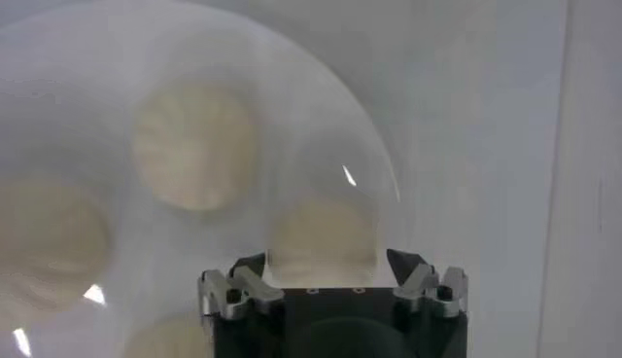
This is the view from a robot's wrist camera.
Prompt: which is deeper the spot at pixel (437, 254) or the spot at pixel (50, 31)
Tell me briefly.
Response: The spot at pixel (437, 254) is the farther one.

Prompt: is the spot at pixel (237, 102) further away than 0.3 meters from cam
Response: no

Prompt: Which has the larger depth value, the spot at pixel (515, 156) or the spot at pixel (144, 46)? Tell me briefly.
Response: Looks like the spot at pixel (515, 156).

